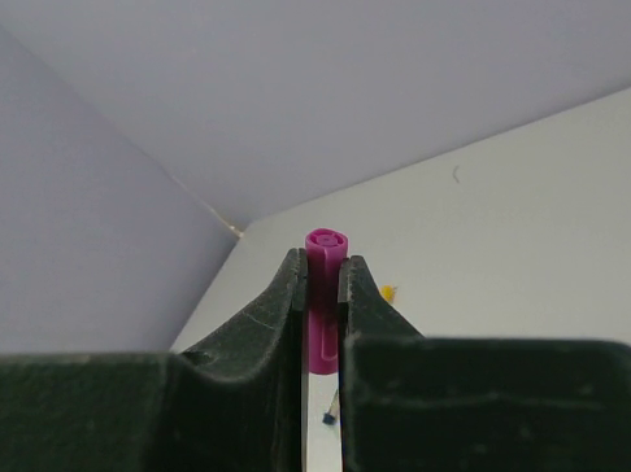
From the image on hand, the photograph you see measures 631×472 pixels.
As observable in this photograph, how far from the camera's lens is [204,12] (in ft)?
2.128

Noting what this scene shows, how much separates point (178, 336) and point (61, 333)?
16.9 centimetres

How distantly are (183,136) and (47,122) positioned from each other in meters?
0.212

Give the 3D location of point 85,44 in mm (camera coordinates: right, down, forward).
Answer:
(-351, -293, 784)

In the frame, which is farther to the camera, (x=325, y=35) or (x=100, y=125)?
(x=100, y=125)

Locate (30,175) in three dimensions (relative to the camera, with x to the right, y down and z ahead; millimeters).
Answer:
(-437, -94, 807)

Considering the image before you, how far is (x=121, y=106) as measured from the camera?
34.19 inches

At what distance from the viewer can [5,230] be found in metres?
0.771

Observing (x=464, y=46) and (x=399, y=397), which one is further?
(x=464, y=46)

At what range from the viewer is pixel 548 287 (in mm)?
415

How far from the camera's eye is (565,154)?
0.505 m

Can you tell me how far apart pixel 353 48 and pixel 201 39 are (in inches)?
8.65

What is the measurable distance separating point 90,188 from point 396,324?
0.868m

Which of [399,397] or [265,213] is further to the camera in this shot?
[265,213]

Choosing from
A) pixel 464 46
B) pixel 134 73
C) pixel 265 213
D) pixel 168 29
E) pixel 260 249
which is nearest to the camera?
pixel 464 46

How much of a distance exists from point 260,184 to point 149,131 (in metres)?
0.211

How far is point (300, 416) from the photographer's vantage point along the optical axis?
11.4 cm

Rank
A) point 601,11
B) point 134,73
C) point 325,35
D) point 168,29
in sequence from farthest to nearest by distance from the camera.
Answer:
point 134,73 > point 168,29 > point 325,35 > point 601,11

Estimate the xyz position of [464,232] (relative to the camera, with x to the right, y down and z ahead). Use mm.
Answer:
(159, -3, 537)

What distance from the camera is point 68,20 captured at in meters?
0.756

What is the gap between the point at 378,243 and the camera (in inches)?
25.12

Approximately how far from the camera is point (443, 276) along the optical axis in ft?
1.681

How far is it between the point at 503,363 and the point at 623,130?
537 mm
